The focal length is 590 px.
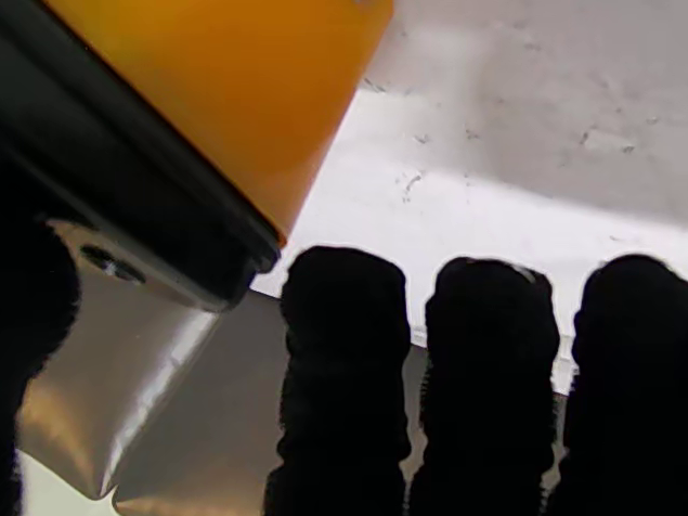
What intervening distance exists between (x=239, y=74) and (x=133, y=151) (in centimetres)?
2.1

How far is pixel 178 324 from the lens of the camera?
0.506 meters

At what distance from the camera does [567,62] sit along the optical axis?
12.2 centimetres

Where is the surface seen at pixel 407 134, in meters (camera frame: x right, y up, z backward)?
(0.020, 0.036, -0.178)

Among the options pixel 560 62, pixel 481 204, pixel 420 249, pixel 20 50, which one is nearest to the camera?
pixel 20 50

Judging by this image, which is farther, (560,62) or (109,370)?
(109,370)

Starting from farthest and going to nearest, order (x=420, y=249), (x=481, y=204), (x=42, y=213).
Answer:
(x=420, y=249) > (x=481, y=204) > (x=42, y=213)

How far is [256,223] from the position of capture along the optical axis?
106 mm

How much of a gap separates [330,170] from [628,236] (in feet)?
0.359

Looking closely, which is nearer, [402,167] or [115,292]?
[402,167]

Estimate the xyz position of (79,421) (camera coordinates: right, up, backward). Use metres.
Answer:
(-0.195, -0.124, -0.486)

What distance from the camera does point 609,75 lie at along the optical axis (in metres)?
0.119

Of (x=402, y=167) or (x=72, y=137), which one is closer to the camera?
(x=72, y=137)

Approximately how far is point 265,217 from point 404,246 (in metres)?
0.157

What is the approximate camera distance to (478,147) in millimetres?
166

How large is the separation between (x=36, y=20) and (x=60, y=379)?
19.39 inches

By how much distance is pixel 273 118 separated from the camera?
0.105 meters

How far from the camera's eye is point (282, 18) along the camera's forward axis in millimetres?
102

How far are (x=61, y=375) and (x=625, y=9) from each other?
0.513m

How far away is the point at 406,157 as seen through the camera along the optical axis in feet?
0.622

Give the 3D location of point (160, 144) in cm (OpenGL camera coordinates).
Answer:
(-2.4, 1.5, -8.9)

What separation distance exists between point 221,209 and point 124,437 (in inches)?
16.37

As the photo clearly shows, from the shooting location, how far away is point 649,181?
0.142 m
